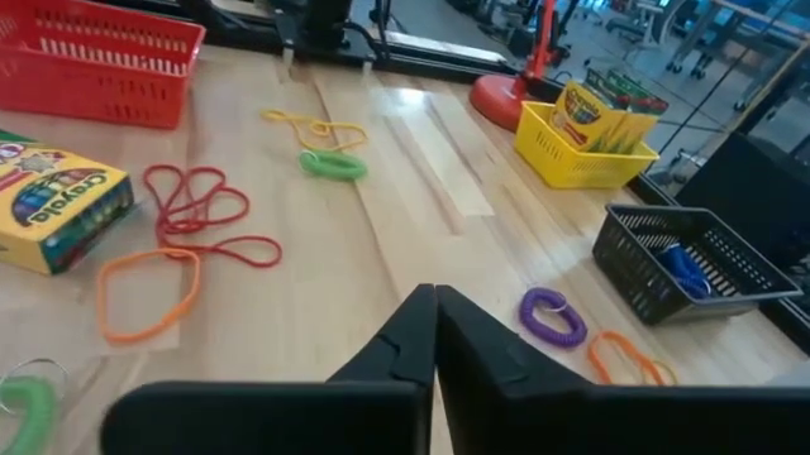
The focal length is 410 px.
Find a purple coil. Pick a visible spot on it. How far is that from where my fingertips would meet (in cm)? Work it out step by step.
Where the fingertips would meet: at (441, 299), depth ≈ 10.9 cm
Purple coil: at (553, 316), depth ≈ 32.2 cm
Ahead = object depth − fingertip depth = 32.2 − 10.9 = 21.3 cm
Right of the fingertips ≈ 10.9 cm
Down from the fingertips ≈ 5.0 cm
Distance = √(ahead² + right² + down²) = √(21.3² + 10.9² + 5.0²) = 24.4 cm
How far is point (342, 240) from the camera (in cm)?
31.7
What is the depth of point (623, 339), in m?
0.324
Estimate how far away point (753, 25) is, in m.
3.445
